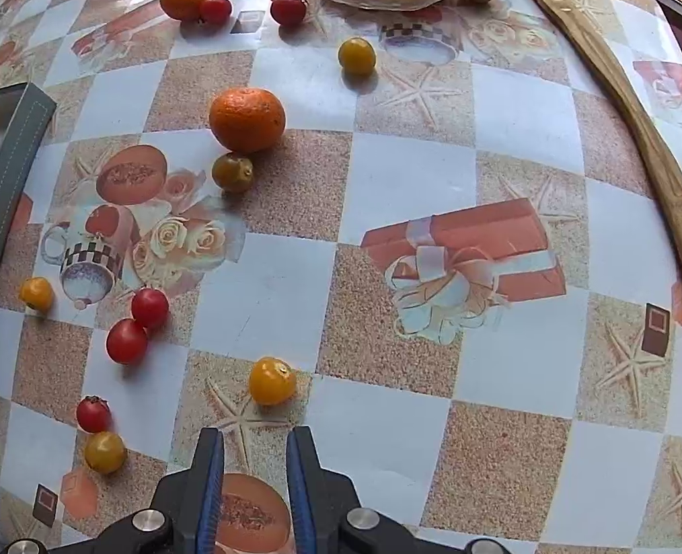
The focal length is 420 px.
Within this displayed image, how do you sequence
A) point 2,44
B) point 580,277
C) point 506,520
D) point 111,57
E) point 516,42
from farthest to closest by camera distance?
point 2,44, point 111,57, point 516,42, point 580,277, point 506,520

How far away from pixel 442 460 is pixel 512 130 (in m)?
0.17

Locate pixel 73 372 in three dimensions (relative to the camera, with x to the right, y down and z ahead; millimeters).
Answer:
(-155, 53, 201)

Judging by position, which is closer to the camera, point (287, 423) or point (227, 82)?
point (287, 423)

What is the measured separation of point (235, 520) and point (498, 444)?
134 millimetres

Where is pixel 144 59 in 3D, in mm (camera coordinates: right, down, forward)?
(-131, -165, 247)

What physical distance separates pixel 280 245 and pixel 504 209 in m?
0.12

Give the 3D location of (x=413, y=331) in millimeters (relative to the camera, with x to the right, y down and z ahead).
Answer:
(34, 25, 190)

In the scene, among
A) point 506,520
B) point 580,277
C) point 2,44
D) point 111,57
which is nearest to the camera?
point 506,520

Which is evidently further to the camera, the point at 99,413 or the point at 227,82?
the point at 227,82

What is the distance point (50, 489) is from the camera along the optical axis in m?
0.18

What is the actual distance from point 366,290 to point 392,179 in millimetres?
59

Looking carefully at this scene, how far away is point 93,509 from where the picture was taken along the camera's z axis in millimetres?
178

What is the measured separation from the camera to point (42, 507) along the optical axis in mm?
177

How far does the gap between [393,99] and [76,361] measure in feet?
0.78

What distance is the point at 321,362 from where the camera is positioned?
0.625 ft

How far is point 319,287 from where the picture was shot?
198 mm

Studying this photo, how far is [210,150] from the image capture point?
0.22m

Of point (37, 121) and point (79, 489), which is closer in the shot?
point (79, 489)

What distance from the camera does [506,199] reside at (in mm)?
199

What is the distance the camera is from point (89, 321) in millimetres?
207

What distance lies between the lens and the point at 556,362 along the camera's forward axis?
180 mm

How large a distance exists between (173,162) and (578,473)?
10.91 inches
